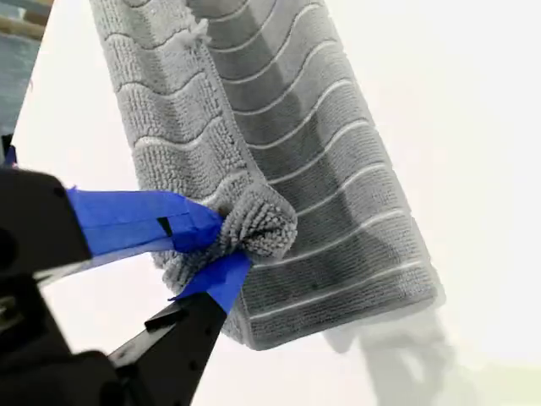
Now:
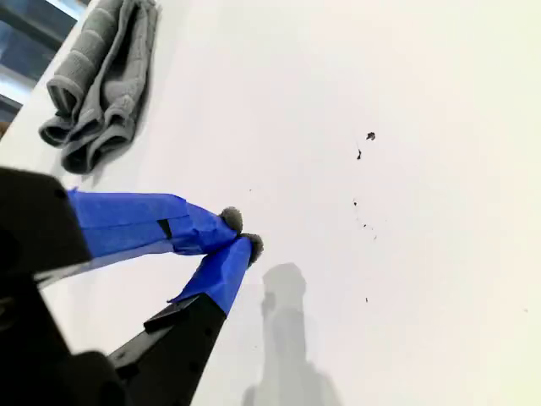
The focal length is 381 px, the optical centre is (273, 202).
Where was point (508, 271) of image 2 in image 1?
out of view
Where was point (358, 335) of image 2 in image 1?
out of view
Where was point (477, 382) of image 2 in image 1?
out of view
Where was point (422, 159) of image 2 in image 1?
out of view
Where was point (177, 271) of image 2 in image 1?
[451, 188]
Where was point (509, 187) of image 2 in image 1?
out of view
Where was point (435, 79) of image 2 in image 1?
out of view
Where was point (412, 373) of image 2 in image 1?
out of view
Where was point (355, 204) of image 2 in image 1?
out of view
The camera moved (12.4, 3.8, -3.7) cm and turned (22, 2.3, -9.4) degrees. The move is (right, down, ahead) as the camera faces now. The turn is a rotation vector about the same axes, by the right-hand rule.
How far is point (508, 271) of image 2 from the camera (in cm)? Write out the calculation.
In image 1: out of view, so can't triangulate
Estimated depth ≈ 11.1 cm
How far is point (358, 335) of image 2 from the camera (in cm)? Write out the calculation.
In image 1: out of view, so can't triangulate
Estimated depth ≈ 13.4 cm
